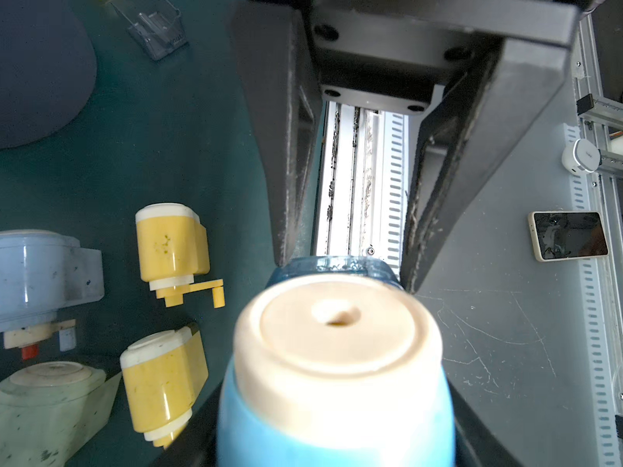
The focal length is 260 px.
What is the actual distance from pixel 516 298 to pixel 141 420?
1.572 feet

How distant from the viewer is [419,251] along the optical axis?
0.088 metres

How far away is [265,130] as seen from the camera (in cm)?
8.4

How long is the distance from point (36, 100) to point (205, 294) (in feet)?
0.849

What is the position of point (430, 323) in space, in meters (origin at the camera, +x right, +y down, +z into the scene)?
(0.030, 0.021, 0.064)

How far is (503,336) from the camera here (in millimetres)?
369

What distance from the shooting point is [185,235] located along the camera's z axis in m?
0.250

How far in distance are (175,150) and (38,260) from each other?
0.166 meters

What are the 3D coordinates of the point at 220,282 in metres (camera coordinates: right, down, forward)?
(-0.093, 0.047, 0.282)

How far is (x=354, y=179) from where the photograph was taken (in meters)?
0.372

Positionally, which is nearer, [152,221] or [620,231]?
[152,221]

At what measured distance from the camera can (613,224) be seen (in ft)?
1.463

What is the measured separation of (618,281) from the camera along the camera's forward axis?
0.426 meters

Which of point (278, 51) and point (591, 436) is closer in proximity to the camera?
point (278, 51)

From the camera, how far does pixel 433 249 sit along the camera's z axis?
0.087 metres

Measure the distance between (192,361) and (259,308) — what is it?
9.03 inches

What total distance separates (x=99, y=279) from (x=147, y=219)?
0.106m

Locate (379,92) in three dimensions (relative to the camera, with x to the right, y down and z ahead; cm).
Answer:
(2.7, -5.3, 10.1)

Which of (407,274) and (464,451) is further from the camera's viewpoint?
(407,274)

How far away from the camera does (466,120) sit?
73 mm

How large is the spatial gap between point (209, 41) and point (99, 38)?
4.98 inches

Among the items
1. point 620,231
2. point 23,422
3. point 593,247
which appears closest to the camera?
point 23,422

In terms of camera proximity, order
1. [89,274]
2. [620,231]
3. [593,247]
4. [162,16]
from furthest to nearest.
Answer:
[620,231], [593,247], [162,16], [89,274]
